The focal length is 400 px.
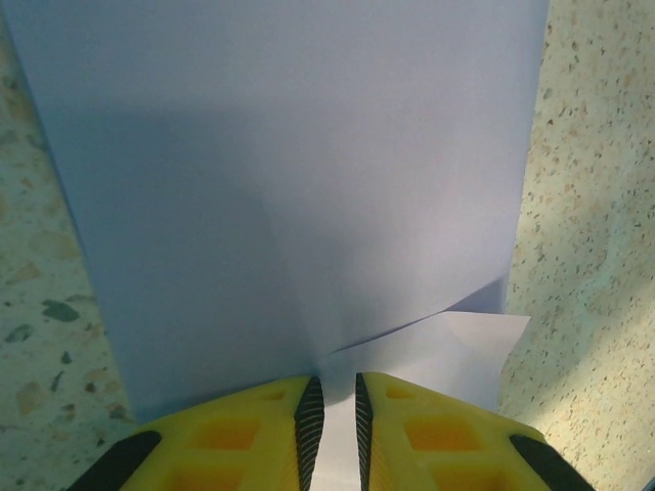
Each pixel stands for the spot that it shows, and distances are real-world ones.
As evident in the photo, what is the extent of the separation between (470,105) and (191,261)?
0.236ft

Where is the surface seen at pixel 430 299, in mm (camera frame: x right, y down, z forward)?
(27, 14, 106)

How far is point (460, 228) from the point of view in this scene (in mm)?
104

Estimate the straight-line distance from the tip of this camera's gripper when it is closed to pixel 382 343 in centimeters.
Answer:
1.7

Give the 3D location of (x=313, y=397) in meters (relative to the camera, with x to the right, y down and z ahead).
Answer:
(-0.003, 0.032, 0.083)

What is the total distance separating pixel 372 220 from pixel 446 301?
1.48 inches

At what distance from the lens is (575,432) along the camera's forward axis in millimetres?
185

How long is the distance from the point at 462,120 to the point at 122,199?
0.075 m

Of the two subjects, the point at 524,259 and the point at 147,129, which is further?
the point at 524,259

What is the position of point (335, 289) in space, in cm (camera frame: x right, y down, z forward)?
(0.2, 1.0, 8.8)

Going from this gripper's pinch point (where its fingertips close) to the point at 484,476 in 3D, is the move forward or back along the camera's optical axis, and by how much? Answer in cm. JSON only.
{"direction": "back", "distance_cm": 3.7}

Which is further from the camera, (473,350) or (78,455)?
(473,350)

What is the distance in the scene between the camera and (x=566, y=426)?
0.582ft

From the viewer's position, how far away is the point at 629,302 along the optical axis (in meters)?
0.176

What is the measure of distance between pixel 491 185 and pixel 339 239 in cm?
4.9

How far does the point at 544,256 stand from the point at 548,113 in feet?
0.150

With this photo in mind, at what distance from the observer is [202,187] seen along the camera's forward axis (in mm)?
67

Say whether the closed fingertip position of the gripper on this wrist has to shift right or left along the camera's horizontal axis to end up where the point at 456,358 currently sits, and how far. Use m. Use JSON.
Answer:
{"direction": "right", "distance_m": 0.037}

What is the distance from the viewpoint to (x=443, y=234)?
0.102m

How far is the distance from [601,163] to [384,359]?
9.9 cm

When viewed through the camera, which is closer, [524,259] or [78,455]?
[78,455]

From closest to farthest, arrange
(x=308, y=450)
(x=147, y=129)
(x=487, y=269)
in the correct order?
1. (x=147, y=129)
2. (x=308, y=450)
3. (x=487, y=269)

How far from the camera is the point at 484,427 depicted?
64mm

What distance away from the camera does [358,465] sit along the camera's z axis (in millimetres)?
108

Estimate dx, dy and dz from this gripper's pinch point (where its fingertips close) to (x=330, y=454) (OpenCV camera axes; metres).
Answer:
(-0.001, 0.020, 0.009)

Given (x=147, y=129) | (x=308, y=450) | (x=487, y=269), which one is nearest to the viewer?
(x=147, y=129)

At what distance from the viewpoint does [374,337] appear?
0.099 meters
